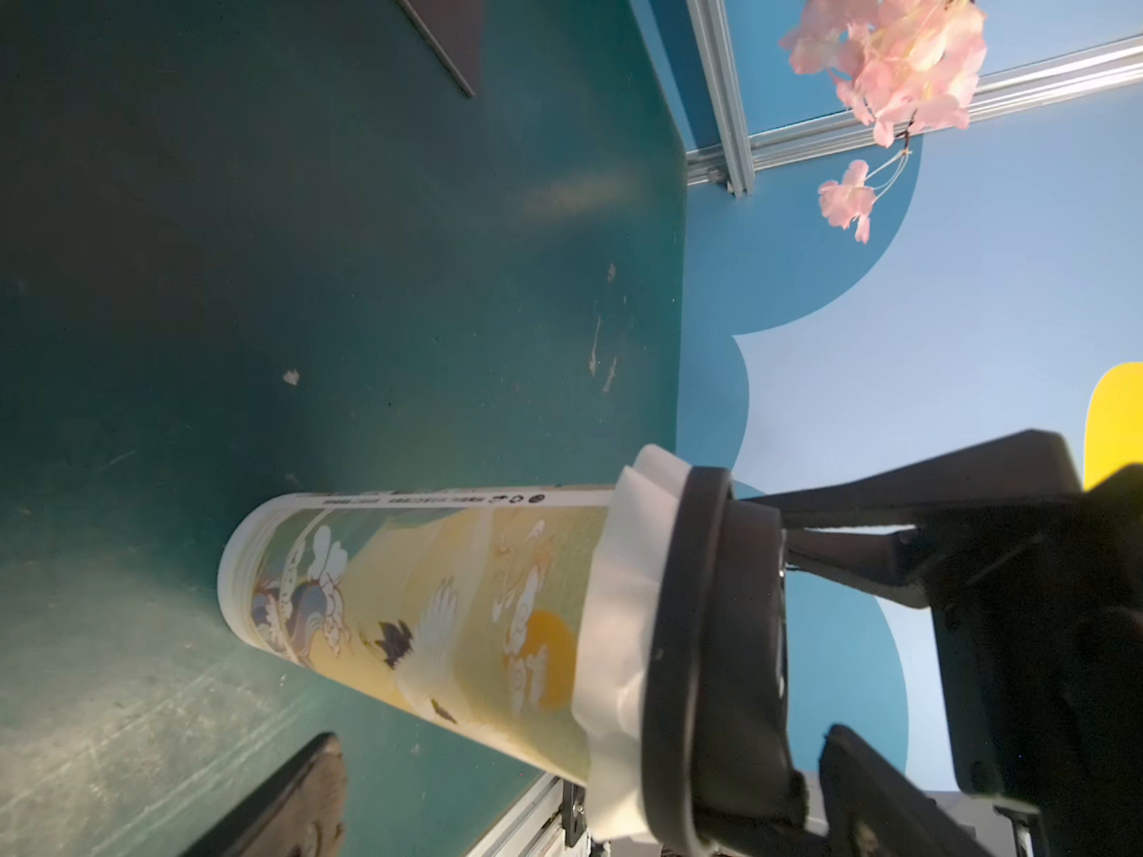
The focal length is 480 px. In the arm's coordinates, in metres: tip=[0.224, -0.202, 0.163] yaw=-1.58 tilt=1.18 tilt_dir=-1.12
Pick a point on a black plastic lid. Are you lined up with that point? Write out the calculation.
Black plastic lid: pixel (694, 651)
Where the gripper would land if it went straight down: (488, 690)
Error right in the image ~ 0.002 m
Error up in the image ~ 0.015 m
Image right, in the arm's axes = (cos(yaw), sin(yaw)) = (cos(-1.58), sin(-1.58)) = (-0.009, -1.000)
Image up, in the arm's axes = (-sin(yaw), cos(yaw)) = (1.000, -0.009)
Move = error right * image right + error up * image up = 0.002 * (-0.009, -1.000) + 0.015 * (1.000, -0.009) = (0.015, -0.002) m
Target = tip + move = (0.224, -0.202) + (0.015, -0.002) = (0.239, -0.204) m
Length of the move = sqrt(0.015**2 + (-0.002)**2) = 0.015 m
Lined up (within 0.02 m)? 0.015 < 0.02, so yes
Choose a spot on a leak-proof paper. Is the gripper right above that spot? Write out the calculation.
Leak-proof paper: pixel (622, 594)
Where the gripper would land if it went straight down: (488, 690)
Error right in the image ~ 0.004 m
Error up in the image ~ 0.023 m
Image right, in the arm's axes = (cos(yaw), sin(yaw)) = (cos(-1.58), sin(-1.58)) = (-0.009, -1.000)
Image up, in the arm's axes = (-sin(yaw), cos(yaw)) = (1.000, -0.009)
Move = error right * image right + error up * image up = 0.004 * (-0.009, -1.000) + 0.023 * (1.000, -0.009) = (0.023, -0.004) m
Target = tip + move = (0.224, -0.202) + (0.023, -0.004) = (0.247, -0.206) m
Length of the move = sqrt(0.023**2 + (-0.004)**2) = 0.023 m
Lined up (within 0.02 m)? 0.023 >= 0.02, so no
